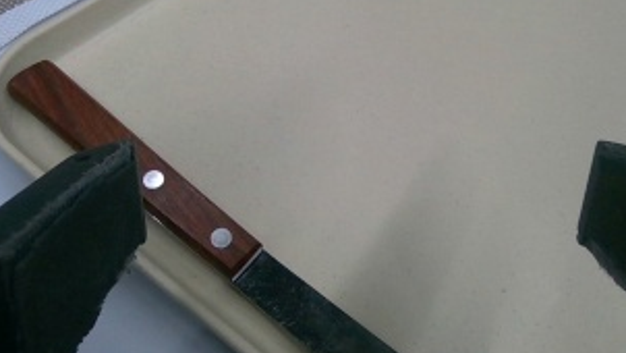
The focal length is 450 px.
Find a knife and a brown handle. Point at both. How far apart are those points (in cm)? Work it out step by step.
Knife: at (347, 347), depth ≈ 12.2 cm
Brown handle: at (42, 88), depth ≈ 14.5 cm
Offset across the image ≈ 12.2 cm
Depth offset = 14.5 - 12.2 = 2.3 cm
Total distance = sqrt(offset across the image^2 + depth offset^2) = sqrt(12.2^2 + 2.3^2) = 12.4 cm
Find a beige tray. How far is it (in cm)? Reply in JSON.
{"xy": [378, 59], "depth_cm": 19.1}
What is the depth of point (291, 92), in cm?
17.4
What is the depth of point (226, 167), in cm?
15.3
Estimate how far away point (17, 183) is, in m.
0.140
